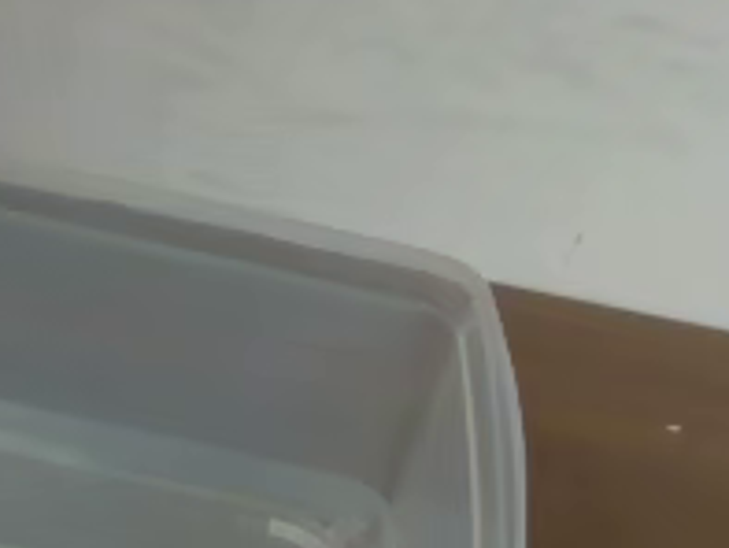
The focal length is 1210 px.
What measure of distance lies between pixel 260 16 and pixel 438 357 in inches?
10.62

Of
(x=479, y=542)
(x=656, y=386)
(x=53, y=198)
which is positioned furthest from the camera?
(x=656, y=386)

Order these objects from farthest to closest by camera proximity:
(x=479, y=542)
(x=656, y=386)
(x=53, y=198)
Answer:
(x=656, y=386)
(x=53, y=198)
(x=479, y=542)

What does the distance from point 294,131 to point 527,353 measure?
0.526 ft

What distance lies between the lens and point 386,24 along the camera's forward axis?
0.588 meters

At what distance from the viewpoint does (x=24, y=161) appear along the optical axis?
0.617 metres

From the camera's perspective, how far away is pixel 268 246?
0.374 metres

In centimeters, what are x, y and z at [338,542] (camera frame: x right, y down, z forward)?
(-0.9, 9.0, 39.6)

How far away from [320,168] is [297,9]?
7.8 centimetres

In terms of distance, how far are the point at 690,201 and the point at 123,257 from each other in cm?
34.4

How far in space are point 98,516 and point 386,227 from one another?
11.11 inches

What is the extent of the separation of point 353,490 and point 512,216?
0.834 feet

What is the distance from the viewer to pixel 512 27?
58.7 cm

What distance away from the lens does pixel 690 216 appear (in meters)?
0.625

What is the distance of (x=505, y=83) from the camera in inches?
23.53

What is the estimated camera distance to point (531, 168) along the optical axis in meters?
0.615

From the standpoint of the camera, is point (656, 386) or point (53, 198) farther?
point (656, 386)

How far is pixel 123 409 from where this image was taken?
41.1cm

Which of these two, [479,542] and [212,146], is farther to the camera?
[212,146]

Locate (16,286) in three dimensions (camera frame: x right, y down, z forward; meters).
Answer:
(-0.112, 0.005, 0.389)

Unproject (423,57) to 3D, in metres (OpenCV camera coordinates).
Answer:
(0.028, -0.102, 0.593)

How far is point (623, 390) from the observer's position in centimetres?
55.7

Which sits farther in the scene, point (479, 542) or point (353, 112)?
point (353, 112)
